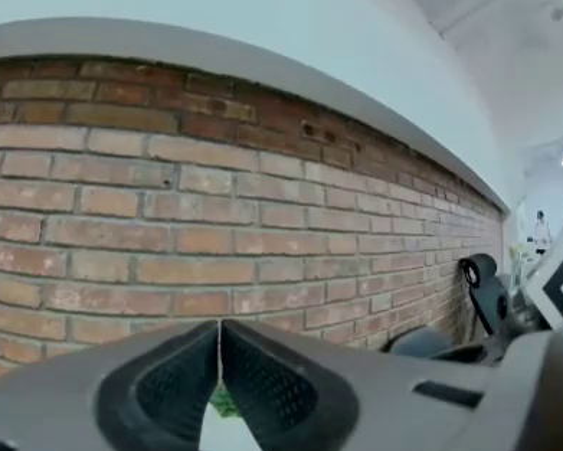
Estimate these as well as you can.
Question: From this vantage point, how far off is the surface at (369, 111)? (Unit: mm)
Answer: 547 mm.

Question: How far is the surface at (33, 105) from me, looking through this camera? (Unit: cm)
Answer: 20.5 cm.

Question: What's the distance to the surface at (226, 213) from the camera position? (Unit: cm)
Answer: 40.9 cm.

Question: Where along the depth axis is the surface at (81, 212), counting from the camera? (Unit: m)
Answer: 0.264 m.

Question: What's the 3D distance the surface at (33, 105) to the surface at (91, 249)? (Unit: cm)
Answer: 32.3 cm.

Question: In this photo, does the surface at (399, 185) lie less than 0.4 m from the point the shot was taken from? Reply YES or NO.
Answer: NO.

